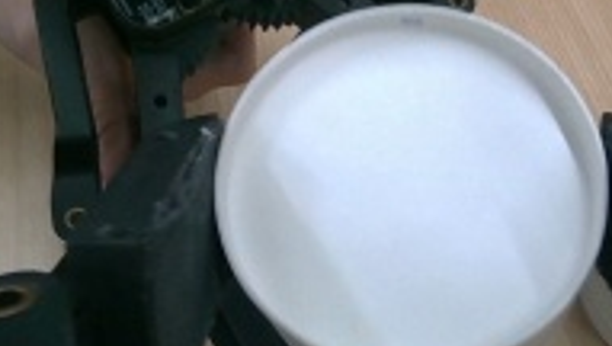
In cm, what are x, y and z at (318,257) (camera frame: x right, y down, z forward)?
(0.2, 1.0, 8.7)

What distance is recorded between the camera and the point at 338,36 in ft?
0.325

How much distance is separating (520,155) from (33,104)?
0.283m

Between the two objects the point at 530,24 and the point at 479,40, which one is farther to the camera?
the point at 530,24

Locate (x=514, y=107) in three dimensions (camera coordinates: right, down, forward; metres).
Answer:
(0.029, -0.009, 0.094)

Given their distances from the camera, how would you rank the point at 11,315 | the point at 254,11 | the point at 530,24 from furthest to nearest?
1. the point at 530,24
2. the point at 254,11
3. the point at 11,315

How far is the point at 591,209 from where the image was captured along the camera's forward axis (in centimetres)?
8.6

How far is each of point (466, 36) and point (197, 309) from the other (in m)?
0.053

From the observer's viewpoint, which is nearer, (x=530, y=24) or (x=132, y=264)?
(x=132, y=264)

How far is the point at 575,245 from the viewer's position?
8.5 centimetres

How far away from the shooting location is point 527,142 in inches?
3.60

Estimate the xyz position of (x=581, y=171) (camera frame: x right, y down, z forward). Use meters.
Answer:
(0.036, 0.000, 0.089)

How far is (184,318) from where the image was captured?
81 mm

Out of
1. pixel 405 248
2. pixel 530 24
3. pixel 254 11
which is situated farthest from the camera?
pixel 530 24

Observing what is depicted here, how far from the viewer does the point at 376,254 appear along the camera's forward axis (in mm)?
87

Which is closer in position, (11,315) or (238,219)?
(11,315)

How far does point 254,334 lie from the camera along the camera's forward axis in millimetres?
154

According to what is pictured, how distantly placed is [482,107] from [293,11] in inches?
3.37

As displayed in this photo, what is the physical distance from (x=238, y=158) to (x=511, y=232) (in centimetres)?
3.7

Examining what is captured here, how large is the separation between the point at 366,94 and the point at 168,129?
0.092 ft

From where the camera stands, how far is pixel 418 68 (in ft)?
0.319

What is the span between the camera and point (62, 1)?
0.496 ft
